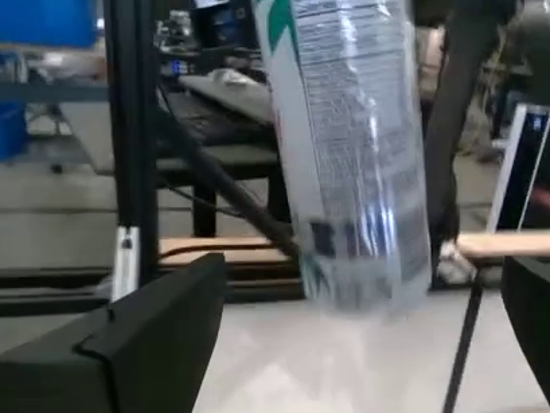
Operator: Checking: how far is point <139, 179> from my camera right now? Tell me briefly.
Robot: About 0.444 m from the camera.
Operator: Give the depth of point <14, 310> relative to the camera. Tell me briefly.
Robot: 0.512 m.
Operator: Between point <223, 408> and point <39, 308>, which is further from where the shot was taken? Tell me briefly.
Robot: Point <39, 308> lies farther out.
Operator: i need the depth for point <517, 386>
Tell me briefly.
Robot: Its depth is about 0.432 m.
